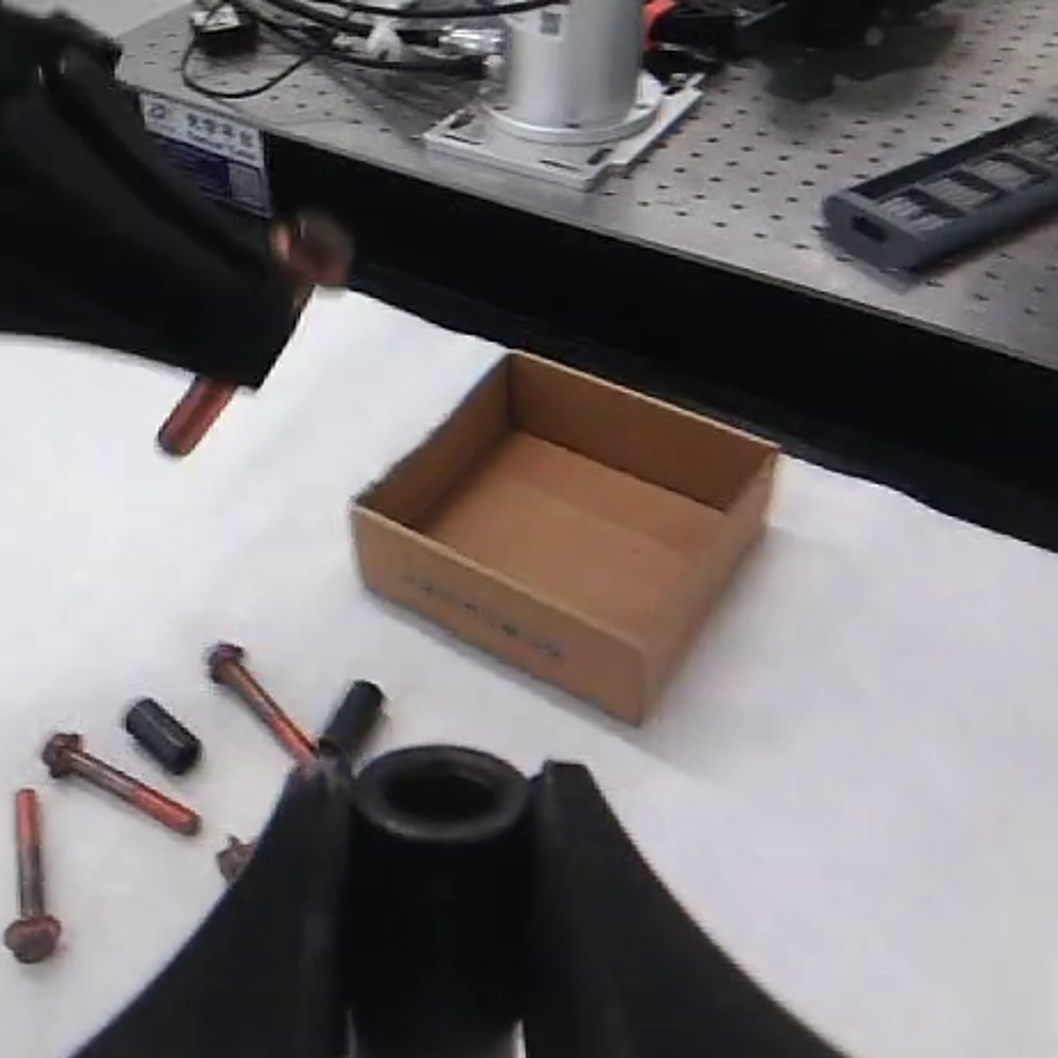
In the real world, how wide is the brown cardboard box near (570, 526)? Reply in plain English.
Around 5.7 inches, I'd say.
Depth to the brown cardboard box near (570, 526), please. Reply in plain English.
It's about 20.1 inches away.
